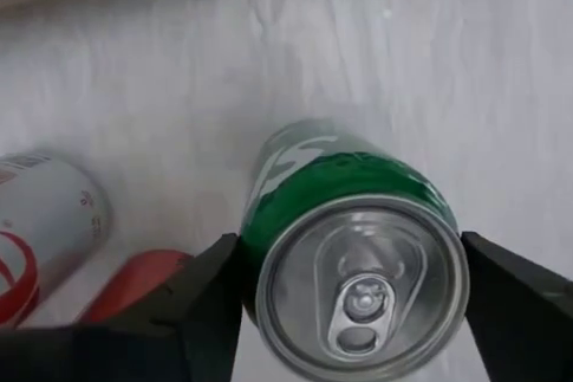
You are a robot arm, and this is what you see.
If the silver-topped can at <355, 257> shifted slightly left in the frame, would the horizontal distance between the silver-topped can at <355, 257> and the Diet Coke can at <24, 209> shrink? yes
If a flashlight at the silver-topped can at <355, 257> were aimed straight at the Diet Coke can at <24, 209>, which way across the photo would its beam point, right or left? left
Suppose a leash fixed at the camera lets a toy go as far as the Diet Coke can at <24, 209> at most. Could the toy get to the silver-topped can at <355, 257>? yes
